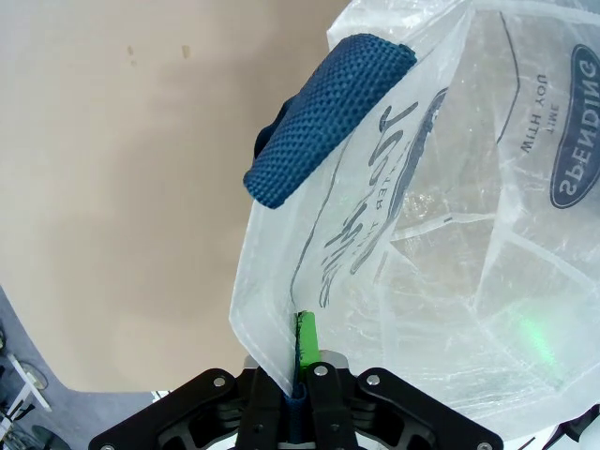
In this image, the depth of pixel (134, 228) is roughly 341 millimetres.
In camera coordinates, pixel (330, 401) has a depth of 84 millimetres.
In camera coordinates, pixel (157, 151) has a depth of 314 millimetres.
In camera coordinates, pixel (263, 79) has a depth of 297 millimetres.
